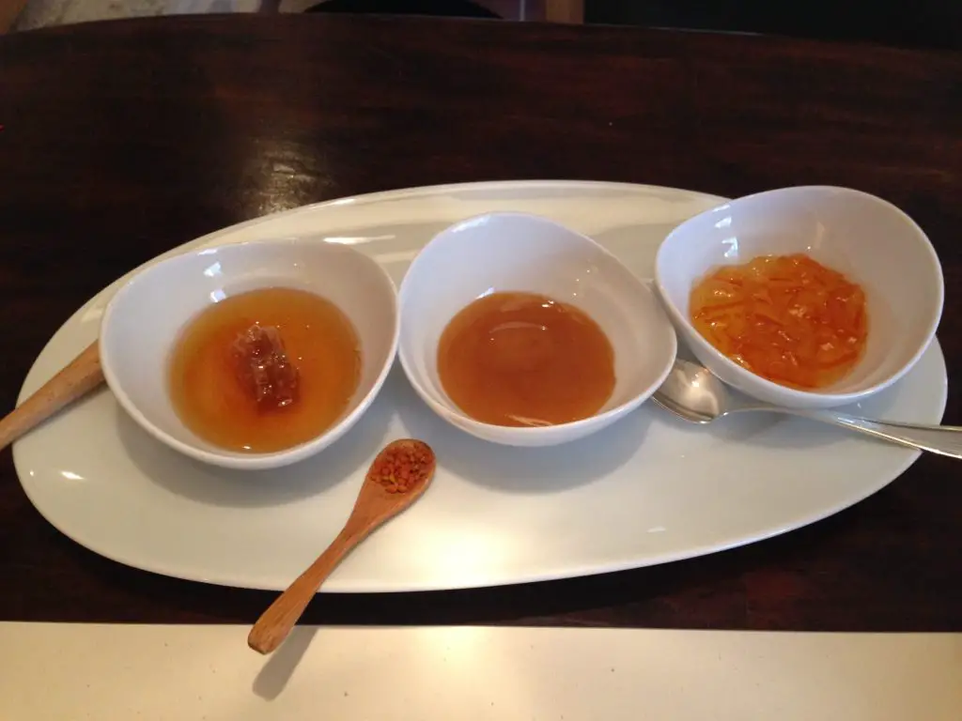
Does the camera see the wooden spoon @ x=357, y=529 from a shorter distance than the white ceramic bowl @ x=218, y=279? Reply YES or NO.
YES

how far away is the spot at x=261, y=268 from the white oval platter @ x=472, y=483
A rough figure will do. Say it as you would aloud.
Thirteen centimetres

Does the white oval platter @ x=472, y=483 fall at a range of less than 20 centimetres from the camera? Reply YES or NO.
NO

How far is the bowl with honey @ x=250, y=347 from me, looking through this camera? A rough figure will do. Say it as you would aloud.
Forty-one centimetres

Estimate depth: the spot at x=457, y=294. A rough figure will do. Say it as you would aloud.
Forty-four centimetres

What's the distance from my viewpoint to the spot at x=261, y=268? A rough figure will do. Say it as you would aloud.
Forty-four centimetres

